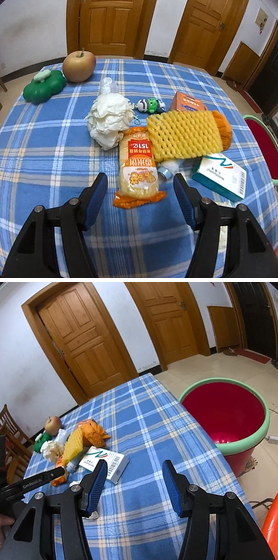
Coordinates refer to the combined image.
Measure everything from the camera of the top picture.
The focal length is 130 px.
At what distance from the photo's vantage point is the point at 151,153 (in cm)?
14.0

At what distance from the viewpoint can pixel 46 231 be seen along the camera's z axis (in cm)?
4.9

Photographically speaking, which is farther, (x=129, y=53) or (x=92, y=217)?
(x=129, y=53)

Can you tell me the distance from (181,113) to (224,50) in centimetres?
232.3

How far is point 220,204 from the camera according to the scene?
135 mm

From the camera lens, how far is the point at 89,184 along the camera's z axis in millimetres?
129

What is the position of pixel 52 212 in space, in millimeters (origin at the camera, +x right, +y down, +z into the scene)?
(-58, 48, 63)

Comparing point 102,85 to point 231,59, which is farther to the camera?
point 231,59

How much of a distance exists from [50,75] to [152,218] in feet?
0.960

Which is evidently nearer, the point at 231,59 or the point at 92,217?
the point at 92,217

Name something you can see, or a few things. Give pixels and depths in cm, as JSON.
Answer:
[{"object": "orange plastic snack packet", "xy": [138, 168], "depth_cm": 12.7}]

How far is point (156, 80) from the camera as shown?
271 mm

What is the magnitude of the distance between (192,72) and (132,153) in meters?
0.357

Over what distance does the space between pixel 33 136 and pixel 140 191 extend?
16.9cm

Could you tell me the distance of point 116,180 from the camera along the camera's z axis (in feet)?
0.451

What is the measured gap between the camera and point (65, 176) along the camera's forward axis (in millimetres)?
129

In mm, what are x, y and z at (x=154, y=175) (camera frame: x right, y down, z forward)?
(15, 36, 126)

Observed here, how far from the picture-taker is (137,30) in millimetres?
1298
